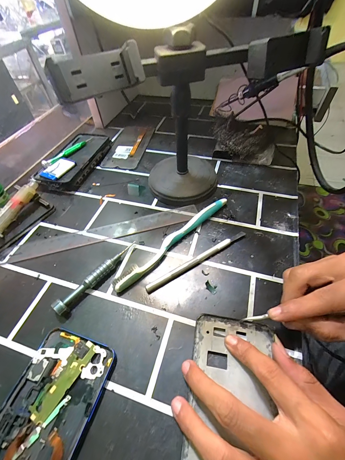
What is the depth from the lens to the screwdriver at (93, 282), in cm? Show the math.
Edge pixels: (56, 314), (130, 244)
Physical size parallel to the image plane ≈ 11.7 cm
Size in pixels = √((130 - 56)² + (314 - 244)²) = 102 px
Focal length ≈ 210 px
Depth = focal length × physical size / size in pixels = 210 × 11.7 / 102 = 24.1 cm
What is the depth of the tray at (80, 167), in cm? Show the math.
Edge pixels: (46, 190), (104, 135)
Physical size parallel to the image plane ≈ 14.8 cm
Size in pixels = √((104 - 46)² + (190 - 135)²) = 80 px
Depth = focal length × physical size / size in pixels = 210 × 14.8 / 80 = 38.9 cm
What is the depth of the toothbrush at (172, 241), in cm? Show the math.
Edge pixels: (115, 291), (221, 198)
Physical size parallel to the image plane ≈ 17.6 cm
Size in pixels = √((221 - 115)² + (291 - 198)²) = 141 px
Depth = focal length × physical size / size in pixels = 210 × 17.6 / 141 = 26.2 cm
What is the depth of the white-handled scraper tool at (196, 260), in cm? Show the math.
Edge pixels: (146, 290), (243, 232)
Physical size parallel to the image plane ≈ 13.5 cm
Size in pixels = √((243 - 146)² + (290 - 232)²) = 113 px
Depth = focal length × physical size / size in pixels = 210 × 13.5 / 113 = 25.1 cm
